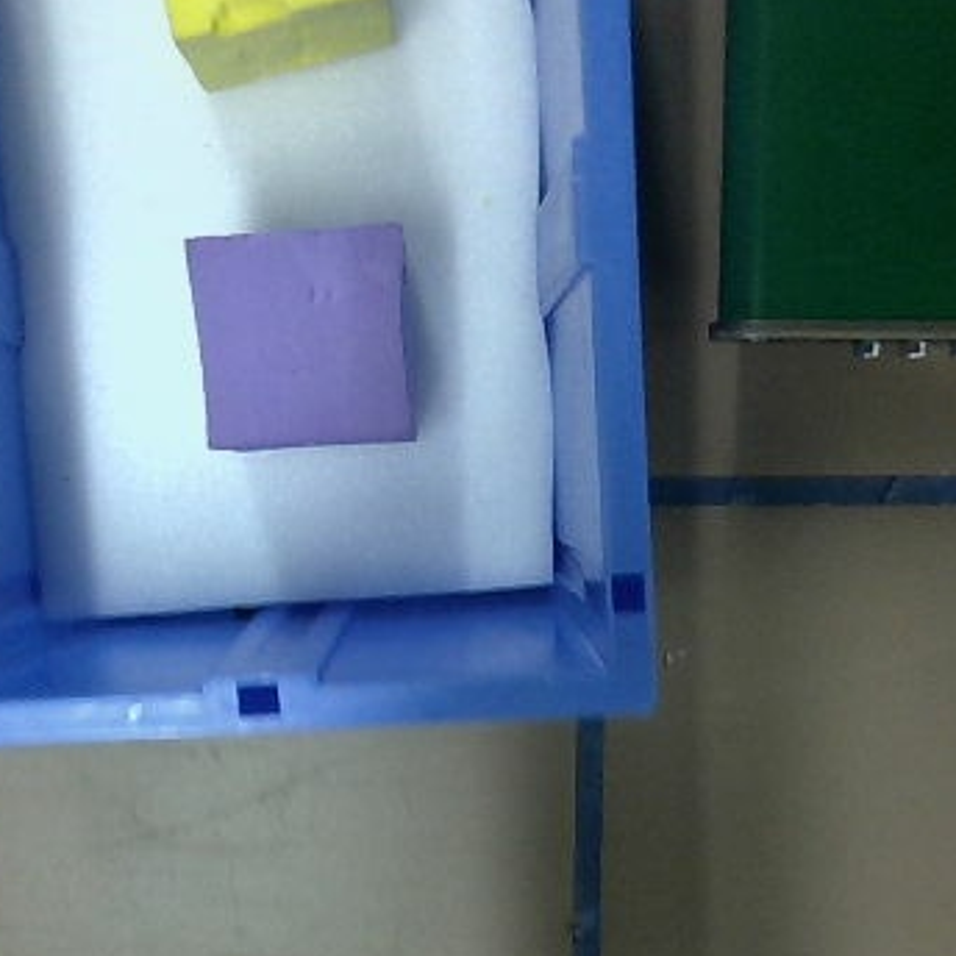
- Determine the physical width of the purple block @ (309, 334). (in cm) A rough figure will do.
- about 5 centimetres
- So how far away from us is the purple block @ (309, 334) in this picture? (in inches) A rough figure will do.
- about 13 inches
